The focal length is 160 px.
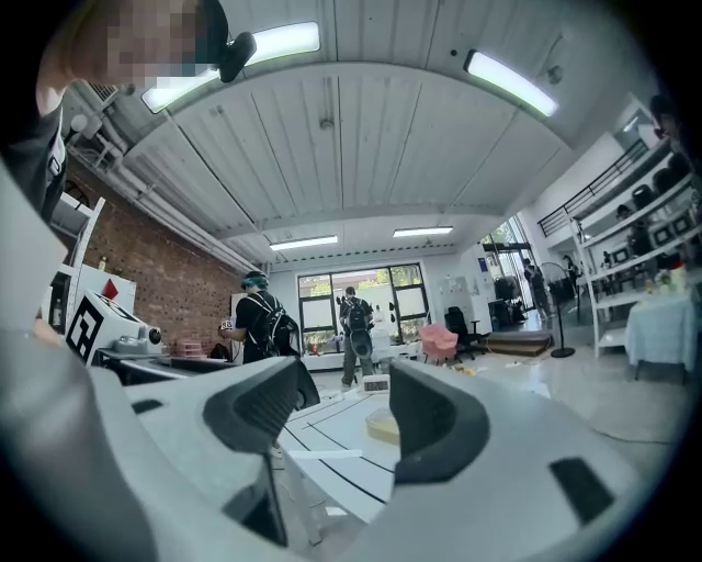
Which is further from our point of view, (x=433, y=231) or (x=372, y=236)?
(x=372, y=236)

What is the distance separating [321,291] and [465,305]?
358.0cm

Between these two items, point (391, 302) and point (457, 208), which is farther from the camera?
point (391, 302)

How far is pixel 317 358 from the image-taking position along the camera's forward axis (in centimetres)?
367.6

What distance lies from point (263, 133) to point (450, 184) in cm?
249.8

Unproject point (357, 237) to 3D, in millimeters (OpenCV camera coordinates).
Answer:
(254, -888, 3387)

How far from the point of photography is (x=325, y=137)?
4.353ft

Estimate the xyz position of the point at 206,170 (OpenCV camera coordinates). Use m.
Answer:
(-1.545, -1.227, 1.325)

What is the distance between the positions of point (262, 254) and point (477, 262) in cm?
554.2

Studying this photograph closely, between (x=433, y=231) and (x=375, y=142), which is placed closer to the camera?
(x=375, y=142)

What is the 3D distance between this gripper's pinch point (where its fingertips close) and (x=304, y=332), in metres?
4.259

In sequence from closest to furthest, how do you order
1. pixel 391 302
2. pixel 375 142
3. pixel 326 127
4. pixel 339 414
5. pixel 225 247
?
pixel 339 414 → pixel 326 127 → pixel 375 142 → pixel 225 247 → pixel 391 302

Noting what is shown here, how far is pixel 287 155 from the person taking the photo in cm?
146.0

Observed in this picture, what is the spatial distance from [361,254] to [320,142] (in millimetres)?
3020

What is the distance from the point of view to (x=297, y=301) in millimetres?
4111

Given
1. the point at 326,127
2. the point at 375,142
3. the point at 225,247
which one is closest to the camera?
the point at 326,127

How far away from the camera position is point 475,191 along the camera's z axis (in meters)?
2.135

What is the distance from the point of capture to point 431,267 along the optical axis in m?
3.972

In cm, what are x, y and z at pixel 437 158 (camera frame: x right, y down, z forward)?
(112.6, -148.4, 160.1)

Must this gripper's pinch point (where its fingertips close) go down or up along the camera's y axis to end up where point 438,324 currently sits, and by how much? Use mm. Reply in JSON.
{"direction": "down", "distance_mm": 873}

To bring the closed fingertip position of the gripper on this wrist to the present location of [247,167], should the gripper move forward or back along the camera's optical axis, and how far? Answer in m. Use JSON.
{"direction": "forward", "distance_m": 1.374}

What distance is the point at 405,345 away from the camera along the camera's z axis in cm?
346.4

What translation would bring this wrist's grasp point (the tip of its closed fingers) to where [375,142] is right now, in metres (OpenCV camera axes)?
(0.327, -1.486, 1.307)

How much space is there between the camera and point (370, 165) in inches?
67.67

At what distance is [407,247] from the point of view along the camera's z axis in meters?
4.104

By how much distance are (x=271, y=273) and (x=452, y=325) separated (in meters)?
4.586

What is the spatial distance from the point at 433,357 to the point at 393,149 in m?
3.327
